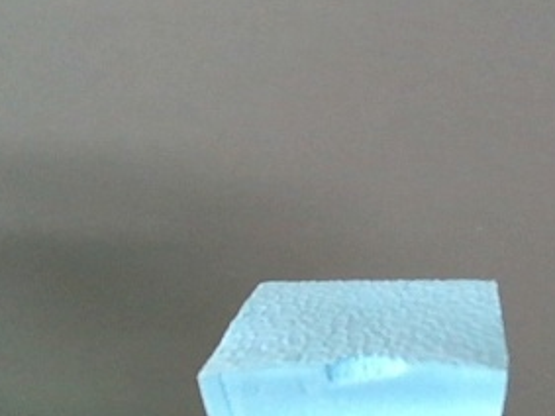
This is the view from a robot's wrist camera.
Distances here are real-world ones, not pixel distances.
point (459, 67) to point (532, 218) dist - 12.0cm
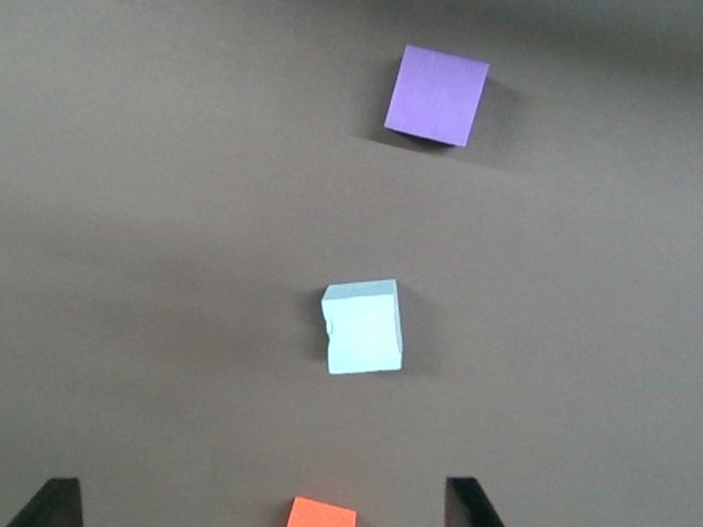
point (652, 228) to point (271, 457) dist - 39.0cm
